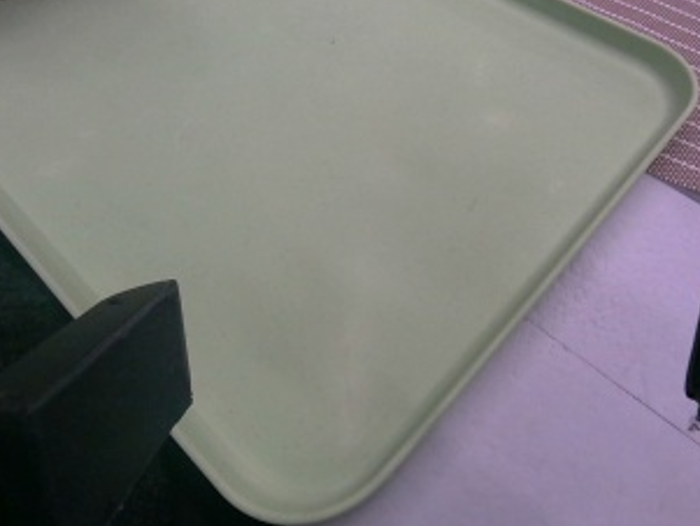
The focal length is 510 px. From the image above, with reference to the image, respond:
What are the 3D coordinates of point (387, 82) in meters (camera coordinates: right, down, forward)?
(0.019, -0.090, 0.251)

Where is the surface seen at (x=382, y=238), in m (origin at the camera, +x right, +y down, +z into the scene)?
(0.014, -0.010, 0.207)

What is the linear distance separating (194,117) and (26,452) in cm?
21.9

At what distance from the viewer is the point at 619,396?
0.550ft

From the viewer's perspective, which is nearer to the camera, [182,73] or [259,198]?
[259,198]

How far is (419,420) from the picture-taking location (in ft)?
0.549

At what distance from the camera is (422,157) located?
0.739ft

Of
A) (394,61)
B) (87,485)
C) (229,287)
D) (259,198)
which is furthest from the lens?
(394,61)

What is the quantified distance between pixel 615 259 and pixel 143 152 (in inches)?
8.41

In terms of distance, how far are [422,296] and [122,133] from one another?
16.7 centimetres

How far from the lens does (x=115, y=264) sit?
0.704ft

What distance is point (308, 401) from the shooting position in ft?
0.582

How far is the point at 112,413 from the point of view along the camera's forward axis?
2.79 inches

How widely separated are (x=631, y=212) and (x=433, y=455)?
129mm

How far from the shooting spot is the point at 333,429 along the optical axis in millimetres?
172

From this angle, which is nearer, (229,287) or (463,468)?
(463,468)

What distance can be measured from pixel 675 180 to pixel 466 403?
135 mm

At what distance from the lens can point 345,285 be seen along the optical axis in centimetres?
19.8

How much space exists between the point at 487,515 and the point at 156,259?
15.8 centimetres

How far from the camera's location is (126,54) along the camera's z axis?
28.1cm

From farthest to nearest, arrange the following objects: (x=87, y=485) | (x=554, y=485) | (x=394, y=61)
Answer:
(x=394, y=61) > (x=554, y=485) > (x=87, y=485)

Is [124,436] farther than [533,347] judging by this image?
No

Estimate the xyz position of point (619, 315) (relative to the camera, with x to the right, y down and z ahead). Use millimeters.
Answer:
(101, 20, 182)
